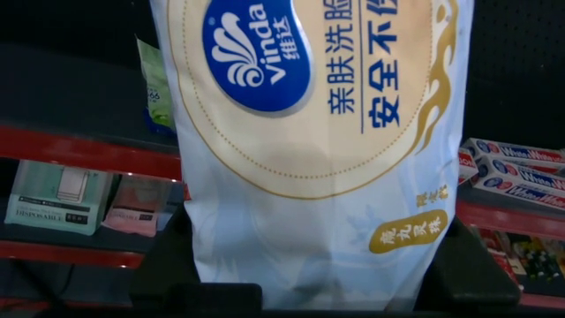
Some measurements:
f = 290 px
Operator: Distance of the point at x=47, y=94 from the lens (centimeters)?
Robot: Approximately 37.0 cm.
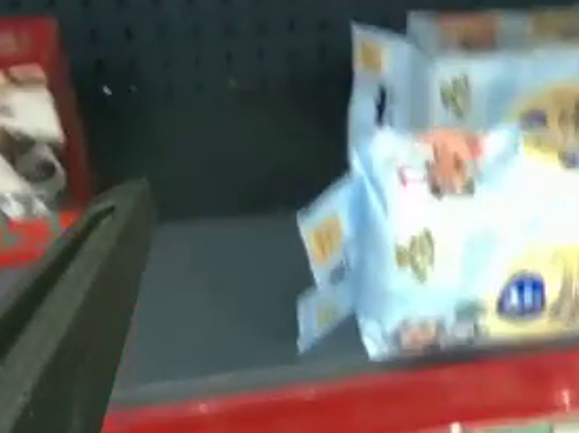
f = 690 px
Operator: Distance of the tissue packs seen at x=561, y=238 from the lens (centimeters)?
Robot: Approximately 30.4 cm.
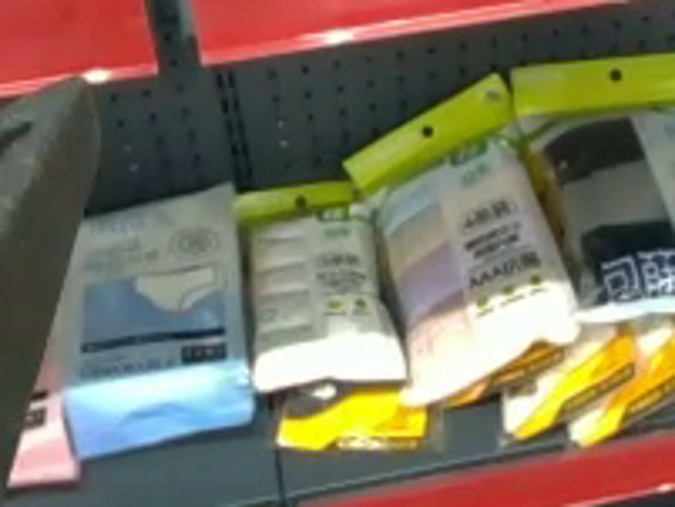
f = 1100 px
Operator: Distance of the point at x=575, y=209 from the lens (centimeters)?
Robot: Approximately 73.0 cm.
